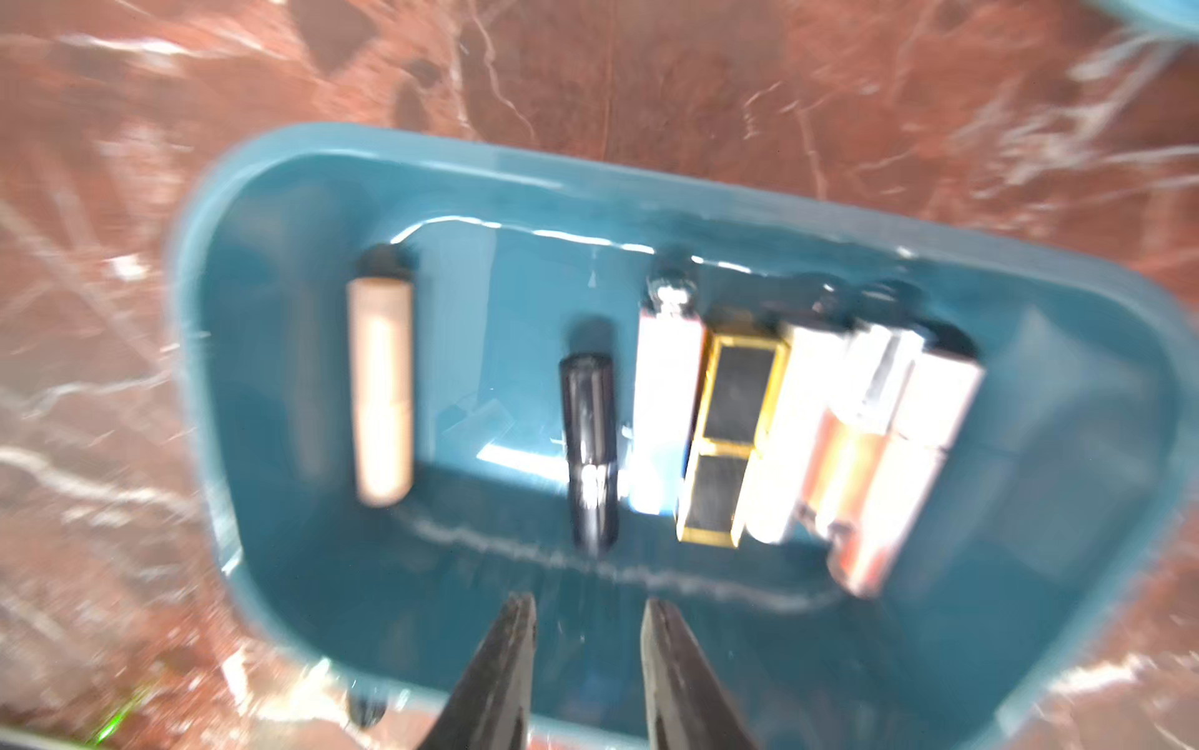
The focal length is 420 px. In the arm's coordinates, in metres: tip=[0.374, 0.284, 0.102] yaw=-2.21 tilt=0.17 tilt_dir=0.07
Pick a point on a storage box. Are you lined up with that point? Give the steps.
Storage box: pixel (493, 312)
Spot straight below the gripper: (610, 455)
Error right in the image ≈ -0.047 m
Error up in the image ≈ 0.047 m
Image right, in the arm's axes = (cos(yaw), sin(yaw)) = (cos(-2.21), sin(-2.21)) = (-0.597, -0.803)
Image up, in the arm's axes = (-sin(yaw), cos(yaw)) = (0.803, -0.597)
Move = error right * image right + error up * image up = -0.047 * (-0.597, -0.803) + 0.047 * (0.803, -0.597) = (0.066, 0.010) m
New position = tip + move = (0.374, 0.284) + (0.066, 0.010) = (0.440, 0.294) m
Distance to move = sqrt(0.066^2 + 0.010^2) = 0.067 m
Lined up (within 0.02 m)? 0.067 >= 0.02, so no
